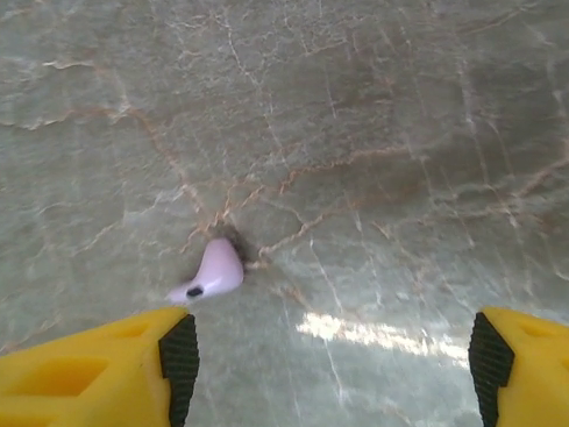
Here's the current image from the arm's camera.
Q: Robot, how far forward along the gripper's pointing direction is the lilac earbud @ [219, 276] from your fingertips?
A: It's 4.0cm.
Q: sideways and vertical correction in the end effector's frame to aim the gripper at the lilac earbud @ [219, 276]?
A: Go 3.5cm left and 2.1cm down.
